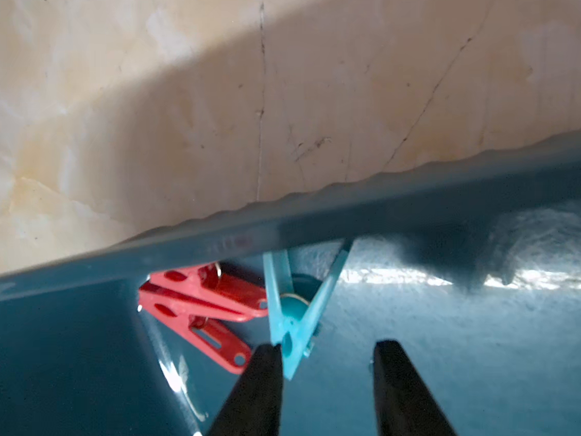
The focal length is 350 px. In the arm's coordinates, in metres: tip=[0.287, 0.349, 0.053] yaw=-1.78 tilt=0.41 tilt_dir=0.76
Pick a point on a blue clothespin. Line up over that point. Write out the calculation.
Blue clothespin: pixel (294, 314)
Where the gripper would land: (359, 292)
Offset right in the image: about -0.022 m
Offset up in the image: about -0.008 m
Image right, in the arm's axes = (cos(yaw), sin(yaw)) = (cos(-1.78), sin(-1.78)) = (-0.208, -0.978)
Image up, in the arm's axes = (-sin(yaw), cos(yaw)) = (0.978, -0.208)
Move = offset right * image right + offset up * image up = -0.022 * (-0.208, -0.978) + (-0.008) * (0.978, -0.208) = (-0.003, 0.023) m
Goal = tip + move = (0.287, 0.349) + (-0.003, 0.023) = (0.284, 0.372) m
Length of the move = sqrt((-0.003)^2 + 0.023^2) = 0.023 m
Lined up already (within 0.02 m)? 0.023 >= 0.02, so no
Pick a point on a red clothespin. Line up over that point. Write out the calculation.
Red clothespin: pixel (191, 297)
Where the gripper would land: (359, 292)
Offset right in the image: about -0.068 m
Offset up in the image: about -0.009 m
Image right, in the arm's axes = (cos(yaw), sin(yaw)) = (cos(-1.78), sin(-1.78)) = (-0.208, -0.978)
Image up, in the arm's axes = (-sin(yaw), cos(yaw)) = (0.978, -0.208)
Move = offset right * image right + offset up * image up = -0.068 * (-0.208, -0.978) + (-0.009) * (0.978, -0.208) = (0.005, 0.068) m
Goal = tip + move = (0.287, 0.349) + (0.005, 0.068) = (0.292, 0.417) m
Length of the move = sqrt(0.005^2 + 0.068^2) = 0.068 m
Lined up already (within 0.02 m)? 0.068 >= 0.02, so no
